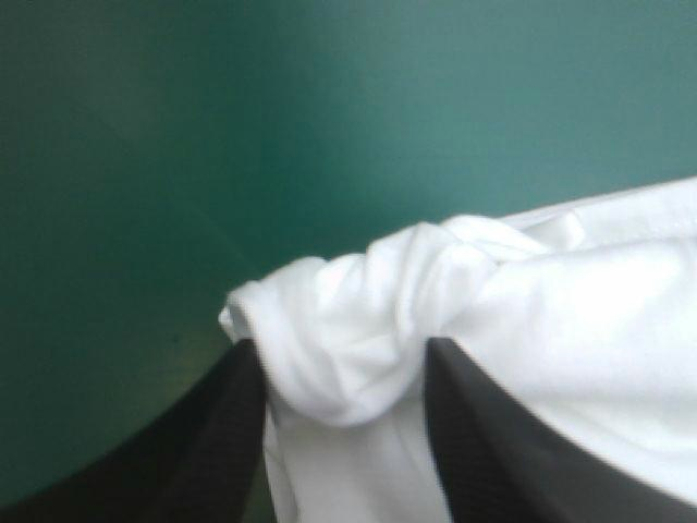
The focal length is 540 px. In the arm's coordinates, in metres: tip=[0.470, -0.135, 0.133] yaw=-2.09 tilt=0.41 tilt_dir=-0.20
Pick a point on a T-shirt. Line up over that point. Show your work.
T-shirt: pixel (359, 338)
Spot straight below the gripper: (353, 372)
Offset right in the image ~ 0.002 m
Offset up in the image ~ 0.007 m
Image right, in the arm's axes = (cos(yaw), sin(yaw)) = (cos(-2.09), sin(-2.09)) = (-0.496, -0.868)
Image up, in the arm's axes = (-sin(yaw), cos(yaw)) = (0.868, -0.496)
Move = offset right * image right + offset up * image up = 0.002 * (-0.496, -0.868) + 0.007 * (0.868, -0.496) = (0.005, -0.005) m
New position = tip + move = (0.470, -0.135) + (0.005, -0.005) = (0.475, -0.140) m
Length of the move = sqrt(0.005**2 + (-0.005)**2) = 0.007 m
Lined up before moving (within 0.02 m)? 0.007 < 0.02, so yes
